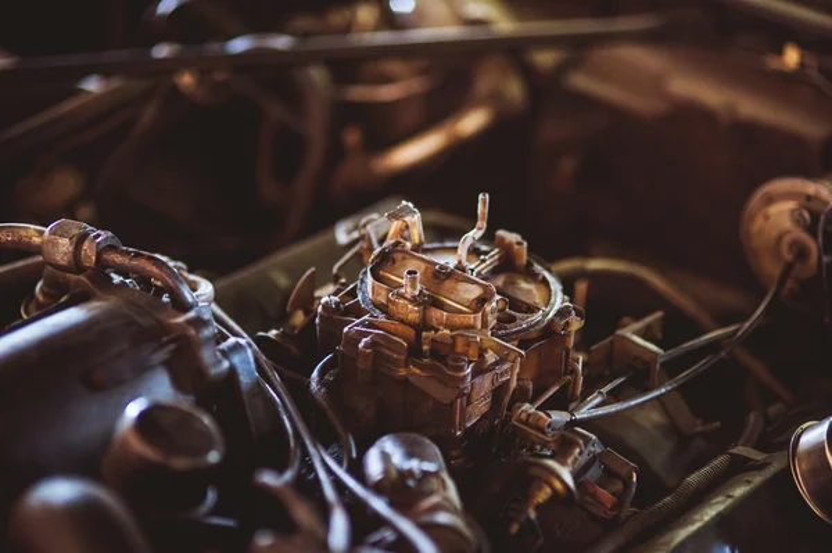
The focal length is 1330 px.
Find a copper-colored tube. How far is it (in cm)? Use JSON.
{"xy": [150, 272], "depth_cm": 71.7}
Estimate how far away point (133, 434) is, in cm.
62.9
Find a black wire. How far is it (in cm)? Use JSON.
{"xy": [698, 366], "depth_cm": 87.6}
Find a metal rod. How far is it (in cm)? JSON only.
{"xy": [699, 343], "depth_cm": 89.2}
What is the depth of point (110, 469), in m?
0.639
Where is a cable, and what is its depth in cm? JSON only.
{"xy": [669, 297], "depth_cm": 97.5}
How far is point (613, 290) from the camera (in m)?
0.997
